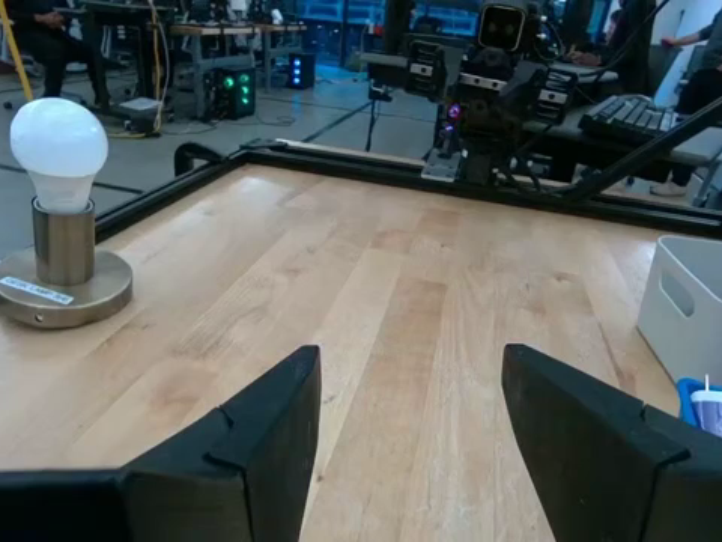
Up or down in my own frame, to aim at the bulb at (57,137)?
(A) up
(B) down
-> A
Compared with the jaws, is the bulb at (57,137) on the left or the right?
(A) left
(B) right
-> A
What's the along-axis gap between the gripper tips and the bulb at (57,137)?
(A) 23.6 centimeters
(B) 12.7 centimeters
-> A
